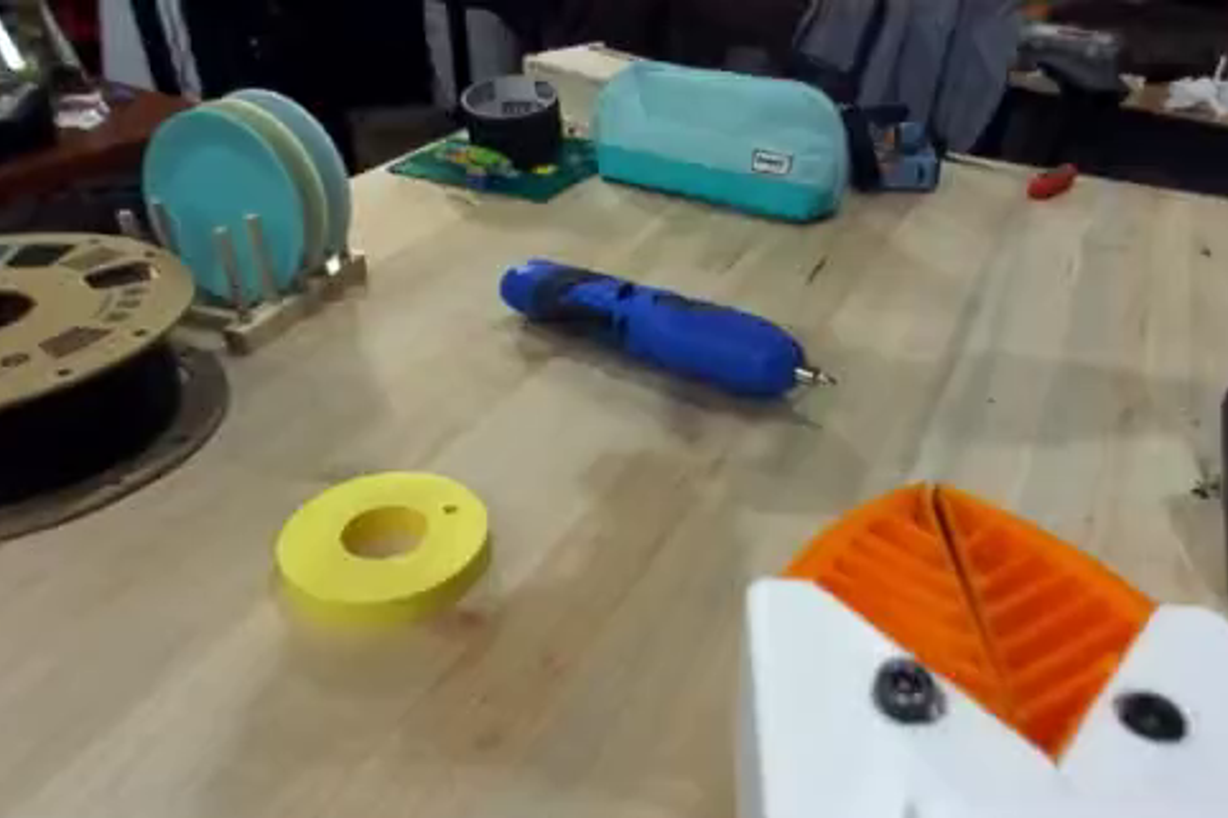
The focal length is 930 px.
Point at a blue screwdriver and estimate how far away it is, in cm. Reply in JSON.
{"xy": [719, 345], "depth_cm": 51.4}
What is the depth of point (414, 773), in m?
0.325
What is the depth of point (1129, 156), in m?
1.799
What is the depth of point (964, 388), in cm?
55.8
